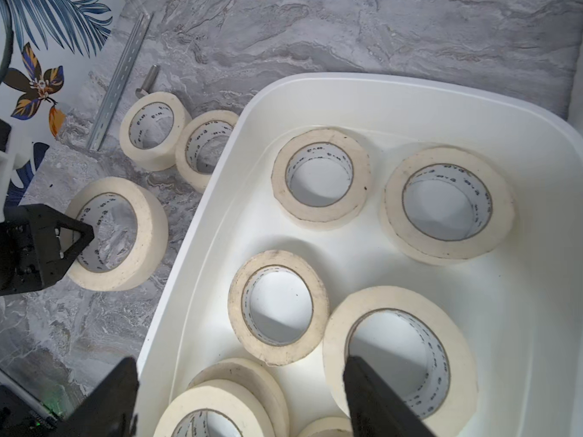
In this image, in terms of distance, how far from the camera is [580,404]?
0.24 meters

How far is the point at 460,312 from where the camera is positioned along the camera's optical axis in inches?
13.40

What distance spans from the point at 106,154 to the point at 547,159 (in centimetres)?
57.5

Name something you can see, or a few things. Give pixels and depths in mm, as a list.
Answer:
- metal rail (121, 87): 500 mm
- roll (398, 360): 332 mm

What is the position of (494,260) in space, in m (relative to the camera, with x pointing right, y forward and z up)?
(0.211, 0.351, -0.041)

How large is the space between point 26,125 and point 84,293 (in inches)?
14.83

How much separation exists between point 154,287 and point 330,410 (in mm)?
256

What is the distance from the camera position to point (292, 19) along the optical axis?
0.50 metres

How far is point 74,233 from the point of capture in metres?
0.28

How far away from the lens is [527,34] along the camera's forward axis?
43.8cm

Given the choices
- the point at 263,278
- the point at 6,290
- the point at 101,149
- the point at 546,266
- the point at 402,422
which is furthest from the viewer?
the point at 101,149

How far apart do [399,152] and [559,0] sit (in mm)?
296

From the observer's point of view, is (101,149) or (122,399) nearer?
(122,399)

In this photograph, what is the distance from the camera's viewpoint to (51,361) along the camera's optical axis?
0.37 m

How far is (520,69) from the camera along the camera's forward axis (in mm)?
423

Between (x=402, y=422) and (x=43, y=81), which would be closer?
(x=402, y=422)

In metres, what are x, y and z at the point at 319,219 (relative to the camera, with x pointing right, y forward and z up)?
(0.029, 0.348, -0.001)

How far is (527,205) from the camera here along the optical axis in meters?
0.34
